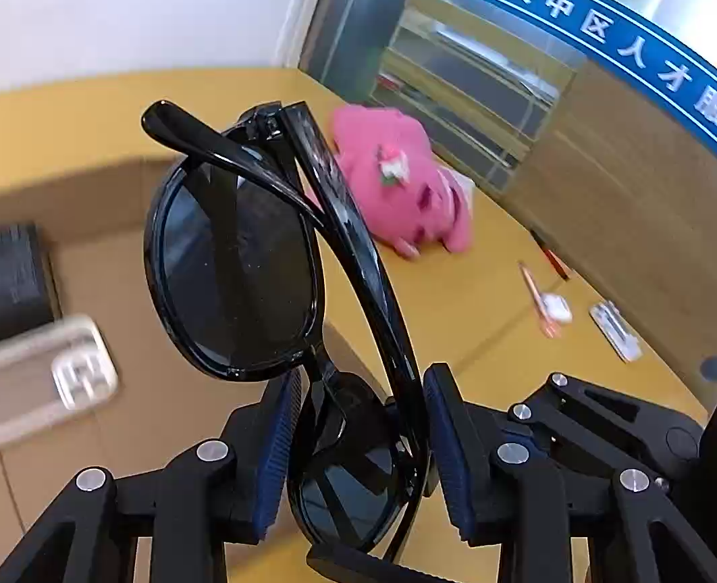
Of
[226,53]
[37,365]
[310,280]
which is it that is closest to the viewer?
[310,280]

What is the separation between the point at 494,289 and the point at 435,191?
0.17 metres

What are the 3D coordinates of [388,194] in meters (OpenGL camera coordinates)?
(0.035, 0.112, -0.472)

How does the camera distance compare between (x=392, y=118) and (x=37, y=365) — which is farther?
(x=392, y=118)

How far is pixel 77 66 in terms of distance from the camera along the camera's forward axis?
579 millimetres

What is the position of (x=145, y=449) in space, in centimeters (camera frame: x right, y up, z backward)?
(-16.0, -12.2, -26.9)

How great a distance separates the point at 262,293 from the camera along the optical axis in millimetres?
106

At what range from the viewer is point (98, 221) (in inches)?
14.63

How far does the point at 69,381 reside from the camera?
0.888 ft

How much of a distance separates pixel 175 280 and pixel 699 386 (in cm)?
85.0

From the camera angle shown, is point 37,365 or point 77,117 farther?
point 77,117

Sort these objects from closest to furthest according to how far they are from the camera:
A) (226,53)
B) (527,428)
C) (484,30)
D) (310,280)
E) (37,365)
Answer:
1. (310,280)
2. (527,428)
3. (37,365)
4. (484,30)
5. (226,53)

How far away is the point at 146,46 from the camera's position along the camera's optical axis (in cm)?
65.7

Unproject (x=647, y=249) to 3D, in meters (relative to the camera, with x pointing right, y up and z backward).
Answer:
(0.497, 0.064, -0.588)

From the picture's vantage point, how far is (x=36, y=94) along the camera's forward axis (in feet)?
1.71

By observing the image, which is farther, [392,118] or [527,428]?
[392,118]

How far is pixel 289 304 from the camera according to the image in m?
0.11

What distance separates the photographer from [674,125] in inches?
18.91

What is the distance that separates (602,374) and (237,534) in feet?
1.95

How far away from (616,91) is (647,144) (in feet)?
0.34

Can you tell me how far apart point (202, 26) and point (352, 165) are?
53.9 centimetres

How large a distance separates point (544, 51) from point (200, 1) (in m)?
0.68

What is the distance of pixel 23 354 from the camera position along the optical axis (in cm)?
26.7
